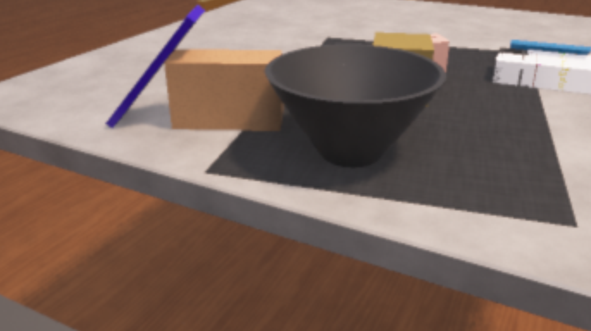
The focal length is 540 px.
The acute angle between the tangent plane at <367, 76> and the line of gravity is 31°.
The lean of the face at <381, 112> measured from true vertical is 28°.
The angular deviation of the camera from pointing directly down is 61°.
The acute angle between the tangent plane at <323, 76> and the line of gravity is 31°.
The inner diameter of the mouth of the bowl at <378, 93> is 13.7 centimetres.
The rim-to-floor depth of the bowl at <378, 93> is 7.2 centimetres.
